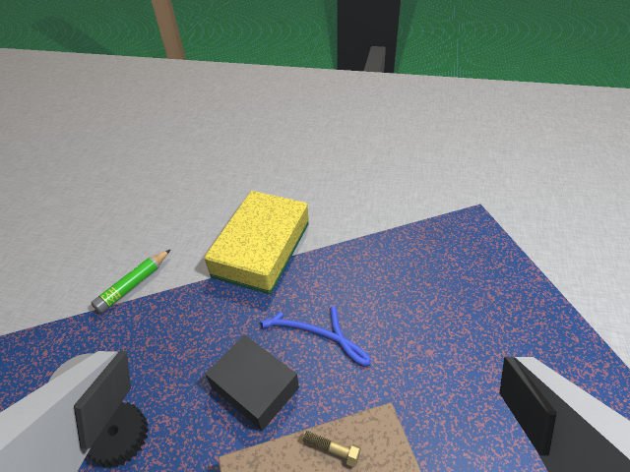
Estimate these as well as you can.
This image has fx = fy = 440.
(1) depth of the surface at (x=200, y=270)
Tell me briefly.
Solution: Looking through the camera, the surface at (x=200, y=270) is about 47.8 centimeters away.
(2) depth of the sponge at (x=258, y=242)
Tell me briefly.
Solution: Looking through the camera, the sponge at (x=258, y=242) is about 45.6 centimeters away.
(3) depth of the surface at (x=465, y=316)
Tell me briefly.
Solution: Looking through the camera, the surface at (x=465, y=316) is about 42.4 centimeters away.
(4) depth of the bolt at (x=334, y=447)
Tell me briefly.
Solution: Looking through the camera, the bolt at (x=334, y=447) is about 31.0 centimeters away.
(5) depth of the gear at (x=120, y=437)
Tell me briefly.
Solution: Looking through the camera, the gear at (x=120, y=437) is about 34.4 centimeters away.
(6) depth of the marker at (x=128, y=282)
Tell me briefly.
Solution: Looking through the camera, the marker at (x=128, y=282) is about 45.1 centimeters away.
